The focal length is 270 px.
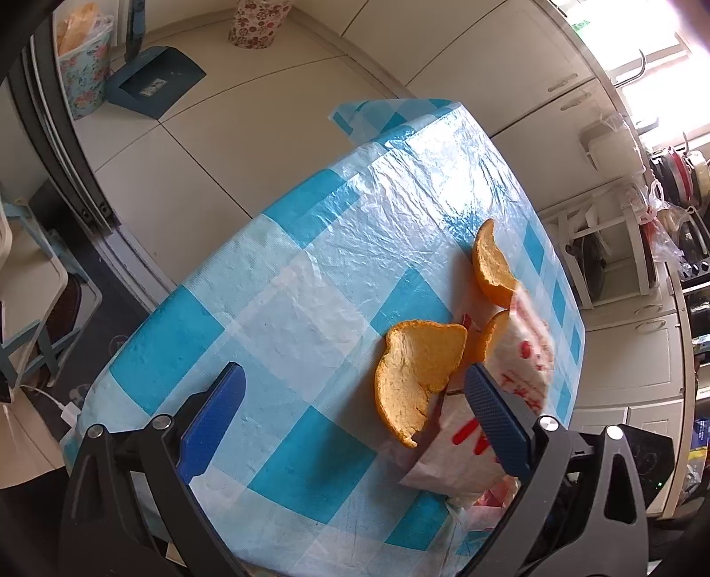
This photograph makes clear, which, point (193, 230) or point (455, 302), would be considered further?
point (193, 230)

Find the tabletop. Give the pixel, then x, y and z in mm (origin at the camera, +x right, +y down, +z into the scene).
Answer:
[289,275], at (-32, -6, 135)

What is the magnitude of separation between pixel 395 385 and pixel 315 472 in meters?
0.065

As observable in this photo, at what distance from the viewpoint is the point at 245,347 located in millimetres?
117

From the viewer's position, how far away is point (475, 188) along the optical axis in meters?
0.251

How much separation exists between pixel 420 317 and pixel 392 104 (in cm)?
36.5

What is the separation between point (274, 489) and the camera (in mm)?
105

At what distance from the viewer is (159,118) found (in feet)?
1.526

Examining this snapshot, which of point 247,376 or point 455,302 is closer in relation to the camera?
point 247,376

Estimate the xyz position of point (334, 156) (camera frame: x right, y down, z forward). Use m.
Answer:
(-0.054, -0.375, 0.717)

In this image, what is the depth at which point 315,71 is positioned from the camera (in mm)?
752

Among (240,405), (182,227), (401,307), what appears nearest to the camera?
(240,405)

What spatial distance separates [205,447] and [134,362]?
0.052 m

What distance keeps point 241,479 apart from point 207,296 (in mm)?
89

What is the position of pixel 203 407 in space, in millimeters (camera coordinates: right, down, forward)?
(-52, 41, 78)

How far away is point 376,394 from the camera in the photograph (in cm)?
13.0

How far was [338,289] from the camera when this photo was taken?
0.149 m

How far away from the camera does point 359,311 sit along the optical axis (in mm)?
153
